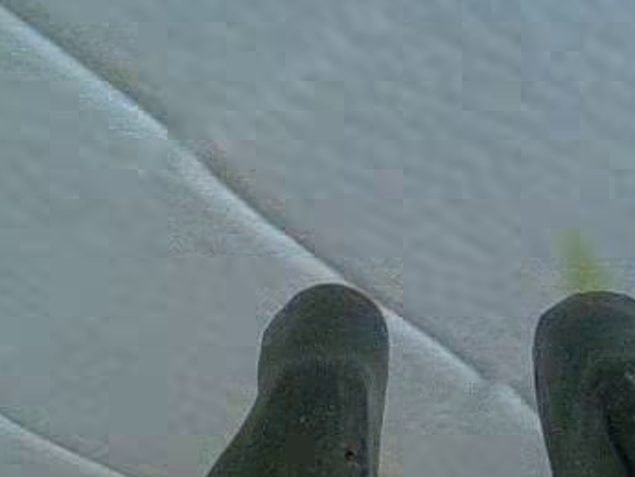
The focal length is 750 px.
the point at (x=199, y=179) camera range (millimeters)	170
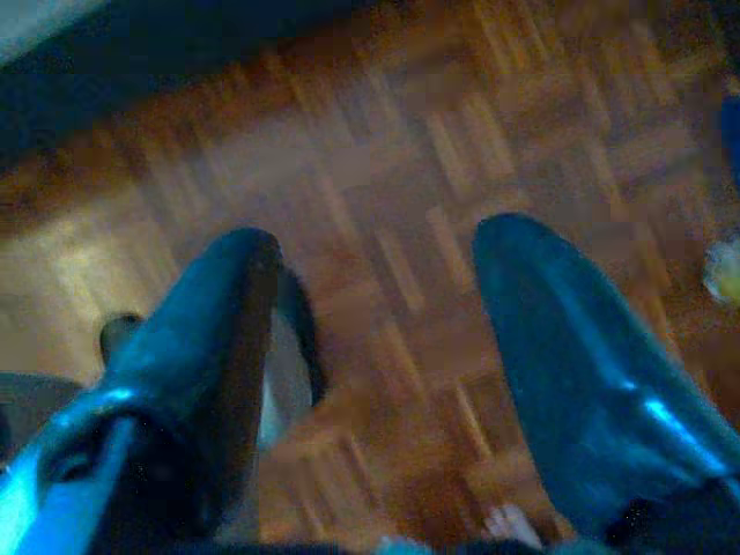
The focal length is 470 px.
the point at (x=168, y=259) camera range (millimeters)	645
